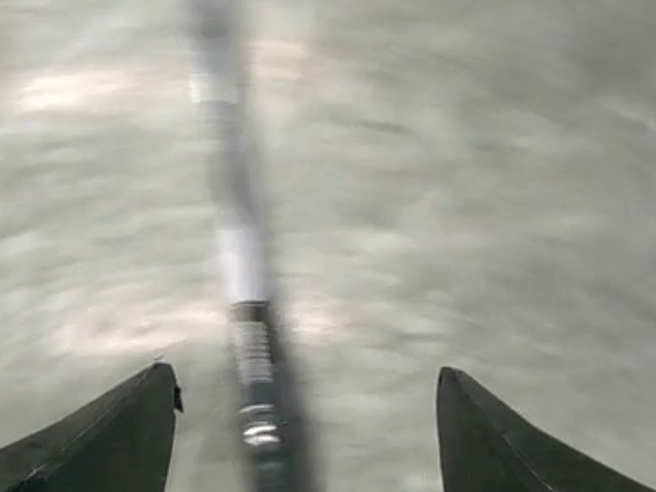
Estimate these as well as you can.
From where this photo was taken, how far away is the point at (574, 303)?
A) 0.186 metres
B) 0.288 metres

B)

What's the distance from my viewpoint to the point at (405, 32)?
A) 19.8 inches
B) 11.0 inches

B)

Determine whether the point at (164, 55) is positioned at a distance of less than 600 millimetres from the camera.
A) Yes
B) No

A)

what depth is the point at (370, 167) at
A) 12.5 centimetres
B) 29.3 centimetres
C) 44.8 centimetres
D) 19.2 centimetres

B)

